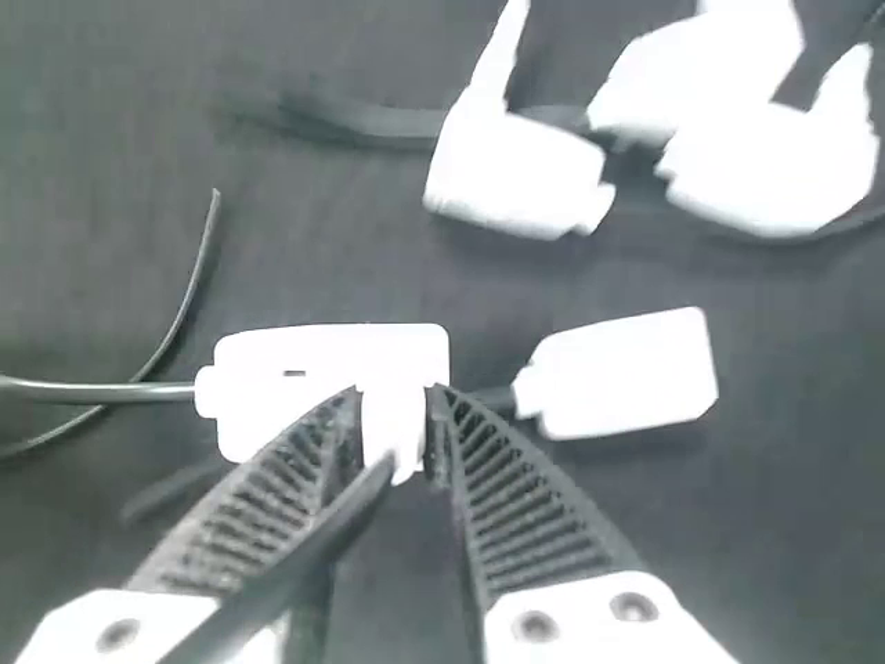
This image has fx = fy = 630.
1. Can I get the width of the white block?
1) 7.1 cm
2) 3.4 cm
2
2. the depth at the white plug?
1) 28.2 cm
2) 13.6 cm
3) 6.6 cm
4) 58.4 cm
2
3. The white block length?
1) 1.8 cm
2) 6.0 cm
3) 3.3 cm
2
